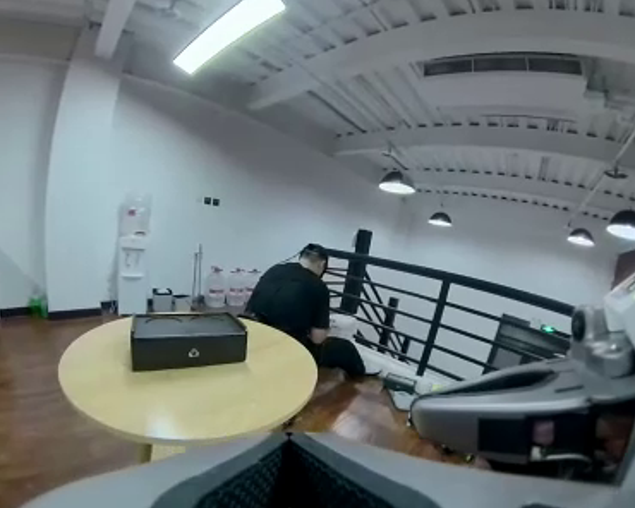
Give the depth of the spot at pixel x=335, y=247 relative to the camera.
Around 505 cm.

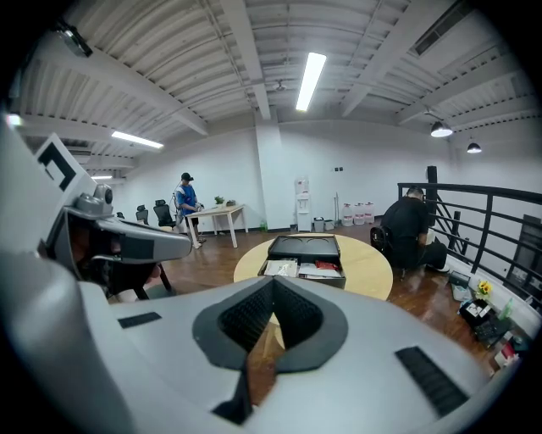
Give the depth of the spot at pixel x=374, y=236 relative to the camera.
Around 109 cm.

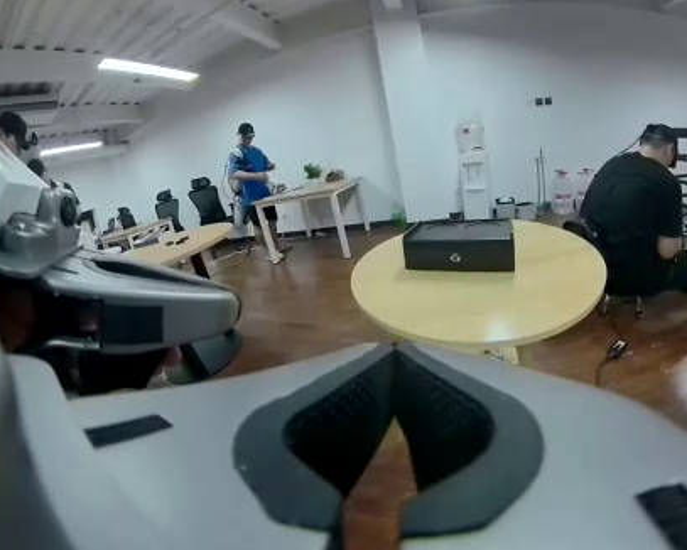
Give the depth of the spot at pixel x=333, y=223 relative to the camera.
Around 357 cm.

